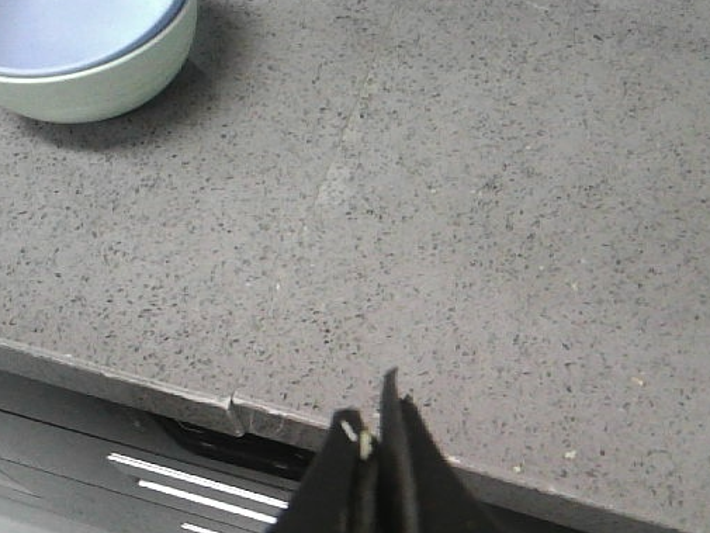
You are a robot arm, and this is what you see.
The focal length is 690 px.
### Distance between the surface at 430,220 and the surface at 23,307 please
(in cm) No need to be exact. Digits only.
19

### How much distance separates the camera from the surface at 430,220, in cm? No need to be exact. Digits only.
33

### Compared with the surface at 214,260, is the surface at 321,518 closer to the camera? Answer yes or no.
Yes

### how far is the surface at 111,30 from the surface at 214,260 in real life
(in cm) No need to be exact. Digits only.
16

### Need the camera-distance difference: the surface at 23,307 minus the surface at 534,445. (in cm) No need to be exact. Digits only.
5

